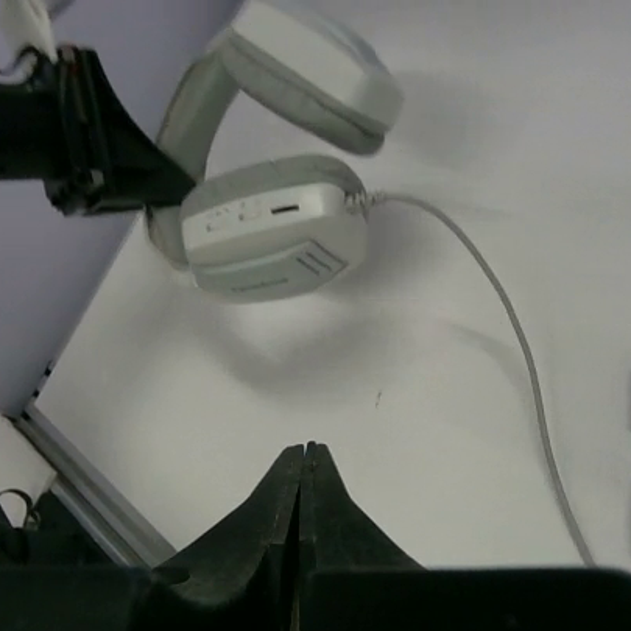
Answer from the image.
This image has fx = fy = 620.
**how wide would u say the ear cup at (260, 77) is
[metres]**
0.022 m

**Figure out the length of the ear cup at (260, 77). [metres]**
0.107 m

